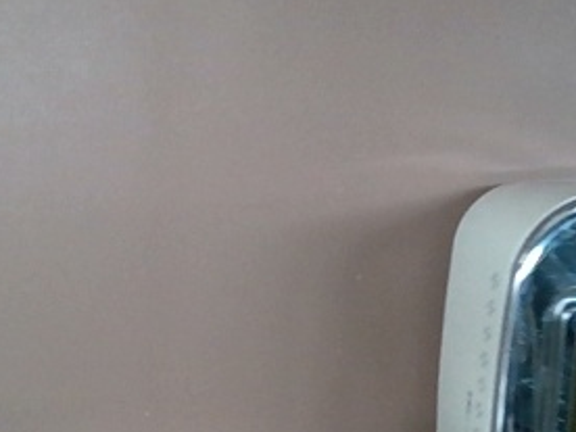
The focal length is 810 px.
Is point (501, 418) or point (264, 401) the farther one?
point (264, 401)

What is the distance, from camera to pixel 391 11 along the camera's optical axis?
533mm

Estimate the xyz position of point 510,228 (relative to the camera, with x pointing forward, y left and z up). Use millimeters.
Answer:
(404, -110, -7)

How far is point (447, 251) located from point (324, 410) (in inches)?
5.41

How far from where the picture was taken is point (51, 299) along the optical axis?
550 millimetres

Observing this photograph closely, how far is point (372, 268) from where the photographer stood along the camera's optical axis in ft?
1.78

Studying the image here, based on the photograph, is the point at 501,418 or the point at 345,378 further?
the point at 345,378

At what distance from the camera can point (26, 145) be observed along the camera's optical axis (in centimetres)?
54.4

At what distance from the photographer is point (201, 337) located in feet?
1.80

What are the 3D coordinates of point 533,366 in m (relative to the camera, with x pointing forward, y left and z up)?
(0.366, -0.113, -0.069)

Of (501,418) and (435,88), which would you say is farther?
(435,88)

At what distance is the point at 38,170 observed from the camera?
0.55 metres

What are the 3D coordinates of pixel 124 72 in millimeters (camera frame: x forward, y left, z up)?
(539, 107, 92)

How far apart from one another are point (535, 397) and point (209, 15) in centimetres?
31.6

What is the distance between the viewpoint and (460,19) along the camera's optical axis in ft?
1.75

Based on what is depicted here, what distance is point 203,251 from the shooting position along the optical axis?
1.791 feet

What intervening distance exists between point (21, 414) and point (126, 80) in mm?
242

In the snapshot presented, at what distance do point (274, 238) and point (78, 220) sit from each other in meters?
0.13

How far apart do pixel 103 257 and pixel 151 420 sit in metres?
0.12

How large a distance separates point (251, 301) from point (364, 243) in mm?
86

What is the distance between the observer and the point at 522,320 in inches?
14.30
